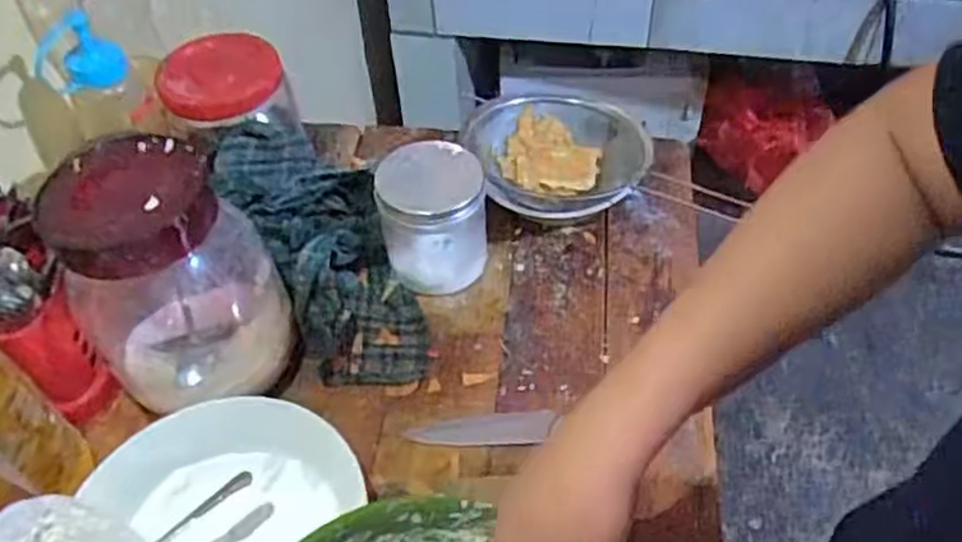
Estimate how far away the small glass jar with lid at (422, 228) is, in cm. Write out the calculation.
Edges: (429, 139), (429, 296)
True size ≈ 13.6 cm
Apparent size = 296 - 139 = 157 px
Focal length ≈ 800 px
Depth = focal length * true size / apparent size = 800 * 13.6 / 157 = 69.3 cm
